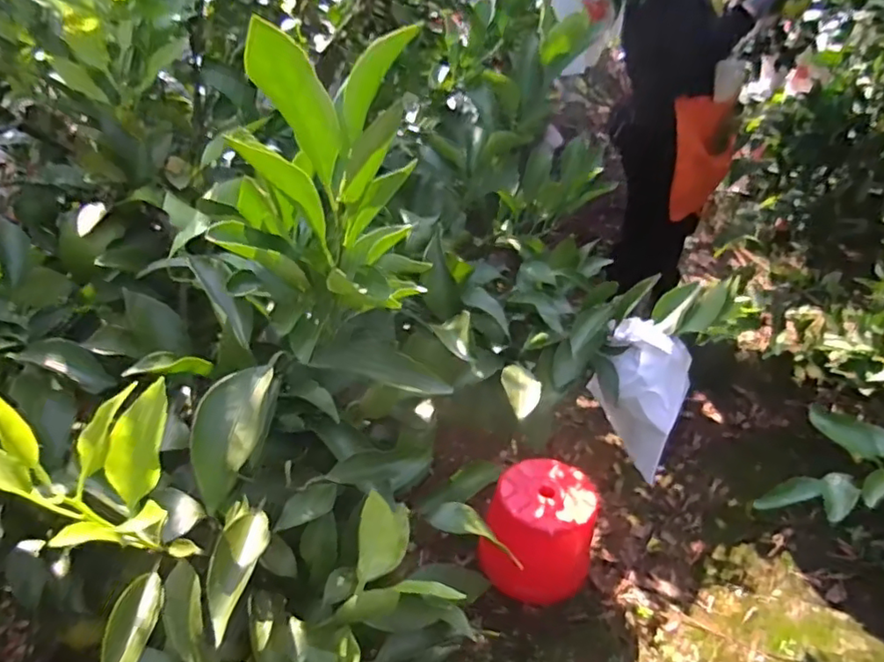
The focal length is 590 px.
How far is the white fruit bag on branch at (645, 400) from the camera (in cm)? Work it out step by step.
Endpoints: (678, 338), (630, 461)
Physical size ≈ 12.9 cm
Apparent size = sqrt((678 - 630)^2 + (461 - 338)^2) = 132 px
Distance = focal length * physical size / apparent size = 590 * 12.9 / 132 = 57.7 cm
